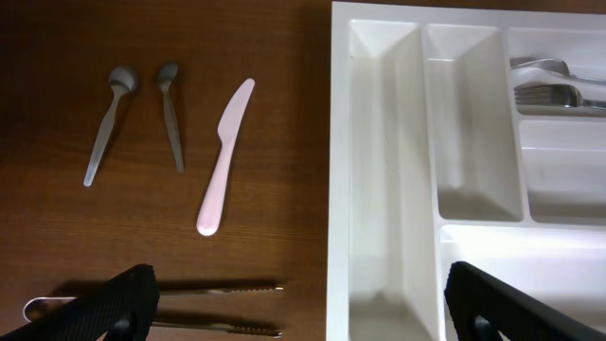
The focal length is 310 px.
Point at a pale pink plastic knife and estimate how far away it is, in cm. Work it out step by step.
Location: (211, 209)
Opposite edges: (203, 235), (241, 84)
Size in pixels = sqrt((241 - 203)^2 + (235 - 84)^2) = 156 px
Actual size: about 16.5 cm
Depth = focal length * actual size / size in pixels = 310 * 16.5 / 156 = 32.8 cm
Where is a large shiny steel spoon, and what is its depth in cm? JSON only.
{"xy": [123, 75], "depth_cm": 33.1}
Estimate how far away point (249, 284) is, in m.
0.292
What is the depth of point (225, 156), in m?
0.318
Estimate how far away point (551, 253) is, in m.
0.304
